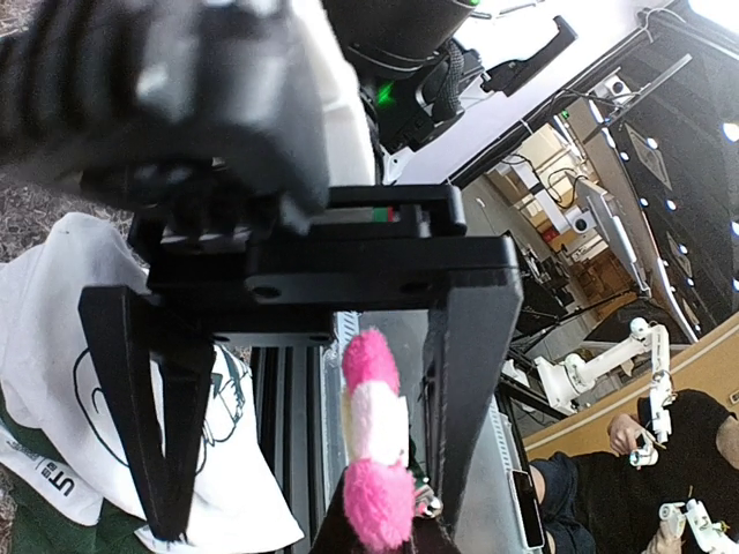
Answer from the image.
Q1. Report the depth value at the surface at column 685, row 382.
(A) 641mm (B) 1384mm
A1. B

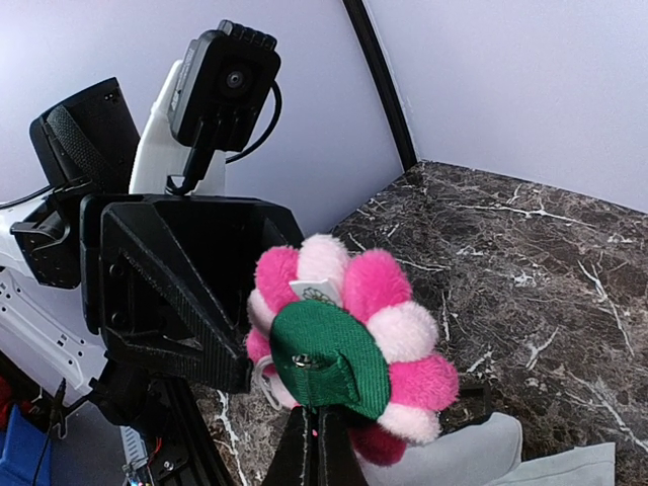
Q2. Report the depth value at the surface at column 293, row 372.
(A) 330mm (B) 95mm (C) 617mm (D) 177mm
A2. B

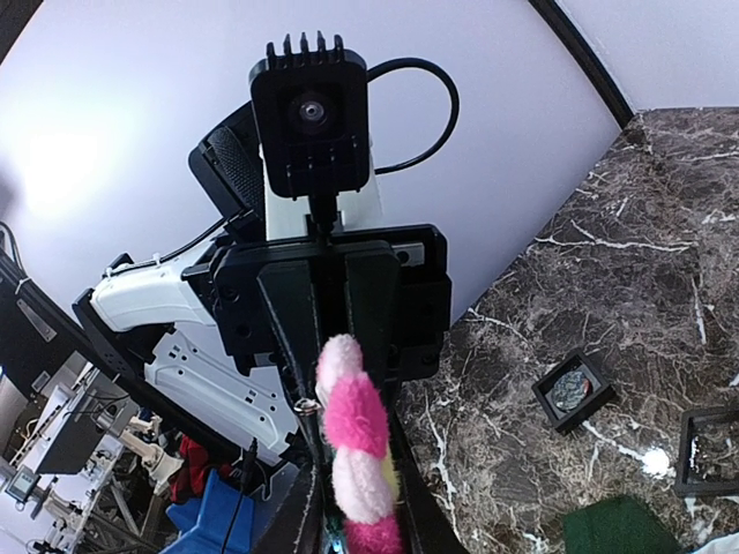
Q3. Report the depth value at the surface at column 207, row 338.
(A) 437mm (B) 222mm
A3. A

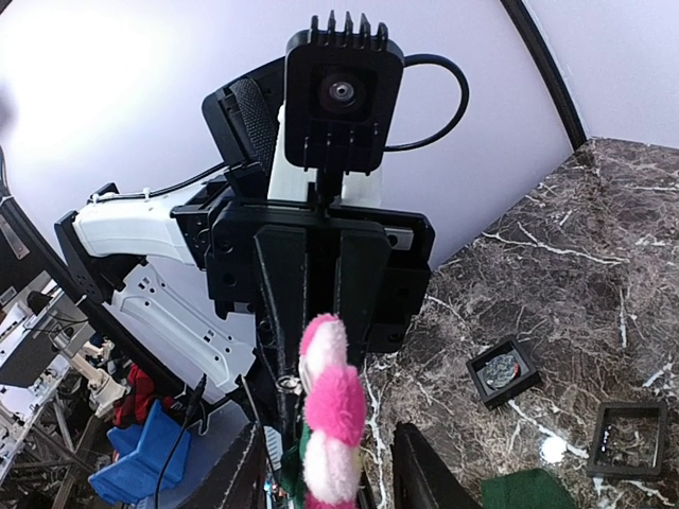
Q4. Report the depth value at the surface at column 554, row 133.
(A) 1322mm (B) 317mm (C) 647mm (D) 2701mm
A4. C

